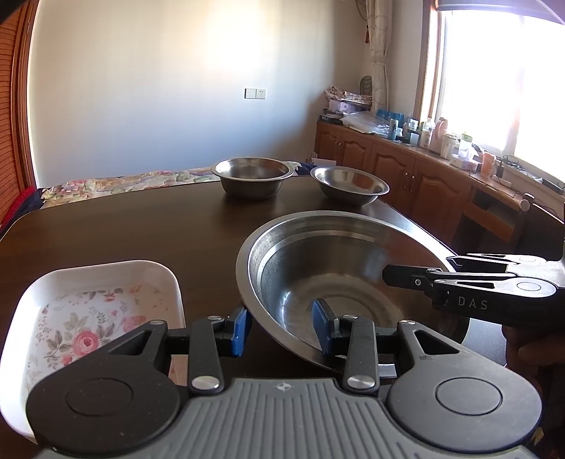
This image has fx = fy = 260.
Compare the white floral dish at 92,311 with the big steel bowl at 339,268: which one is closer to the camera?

the white floral dish

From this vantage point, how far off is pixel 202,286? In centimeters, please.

23.0 cm

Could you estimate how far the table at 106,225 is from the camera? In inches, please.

11.7 in

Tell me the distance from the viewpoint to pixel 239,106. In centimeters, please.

186.7 cm

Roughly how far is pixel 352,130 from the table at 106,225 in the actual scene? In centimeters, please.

183.0 cm

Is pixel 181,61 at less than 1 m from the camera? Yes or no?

no

